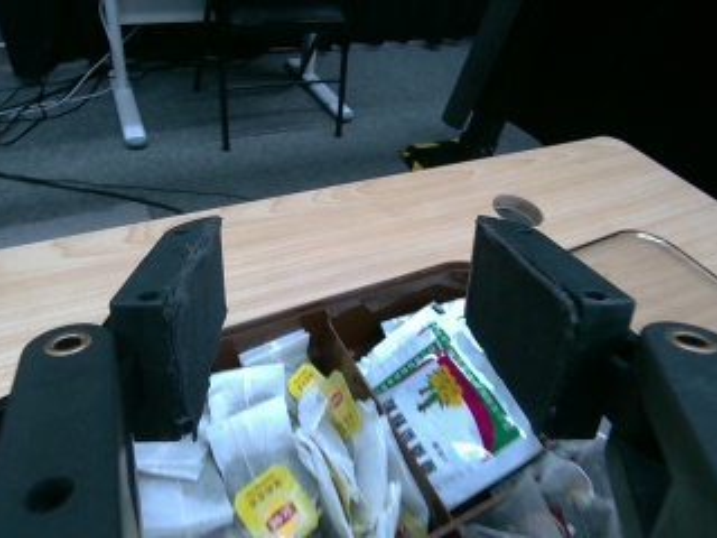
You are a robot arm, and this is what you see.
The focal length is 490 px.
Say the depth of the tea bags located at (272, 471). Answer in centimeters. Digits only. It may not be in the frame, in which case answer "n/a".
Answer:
21.6
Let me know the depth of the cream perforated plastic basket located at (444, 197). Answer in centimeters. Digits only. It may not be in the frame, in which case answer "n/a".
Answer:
n/a
